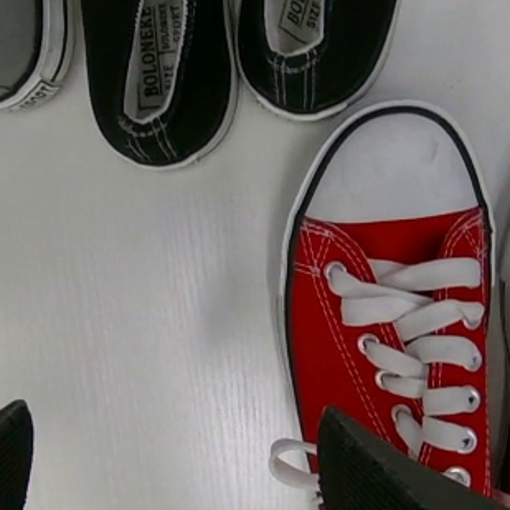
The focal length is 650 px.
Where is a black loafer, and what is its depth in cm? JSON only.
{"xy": [319, 71], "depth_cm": 22.9}
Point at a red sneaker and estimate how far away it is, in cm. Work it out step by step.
Location: (388, 253)
Endpoints: (281, 295), (489, 299)
Size in pixels = √((489 − 281)² + (299 − 295)²) = 208 px
Actual size ≈ 8.2 cm
Distance from the camera = focal length × actual size / size in pixels = 650 × 8.2 / 208 = 25.6 cm
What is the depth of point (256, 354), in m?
0.31
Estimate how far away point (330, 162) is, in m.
0.26
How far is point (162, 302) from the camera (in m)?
0.32
